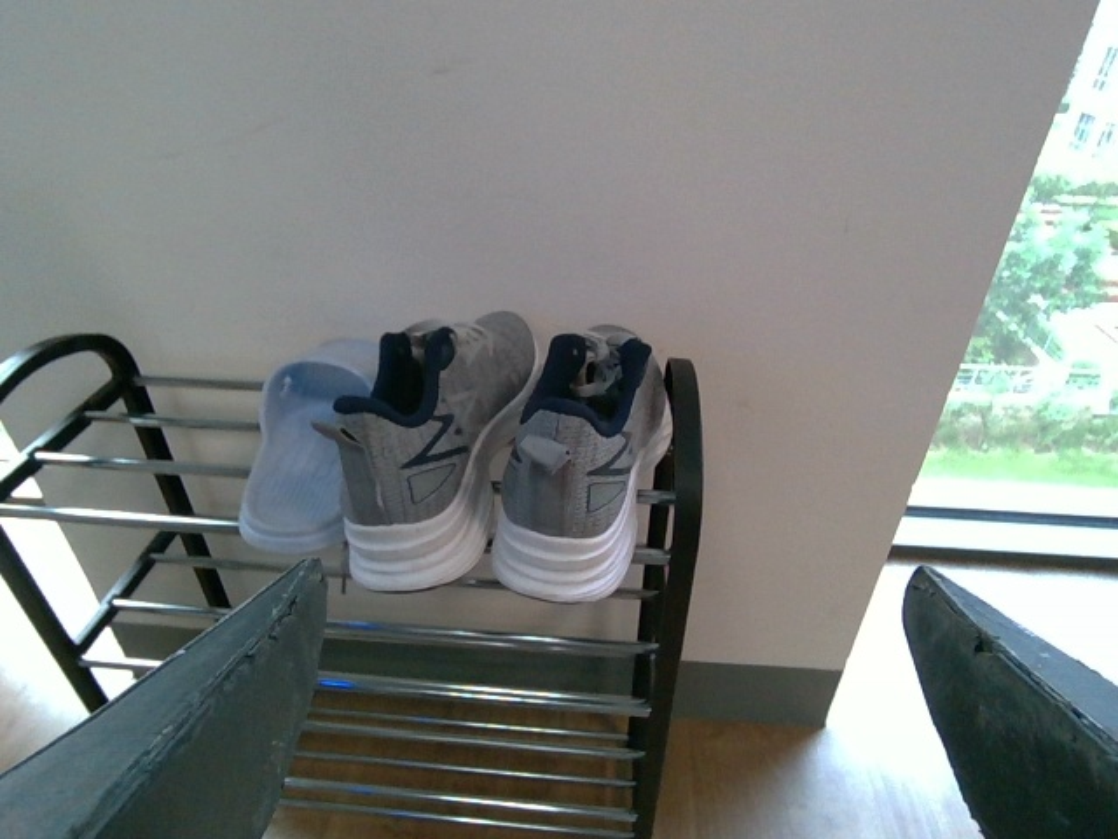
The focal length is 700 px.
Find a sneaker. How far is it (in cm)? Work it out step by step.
Pixel: (596, 423)
Endpoints: (515, 442), (636, 482)
Size in pixels = √((636 − 515)² + (482 − 442)²) = 127 px
True size ≈ 6.7 cm
Depth = focal length × true size / size in pixels = 700 × 6.7 / 127 = 36.9 cm
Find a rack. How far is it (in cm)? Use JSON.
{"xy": [460, 717], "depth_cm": 88.0}
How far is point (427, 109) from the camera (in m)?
0.491
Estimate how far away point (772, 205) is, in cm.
51.3
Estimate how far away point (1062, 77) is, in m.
0.459
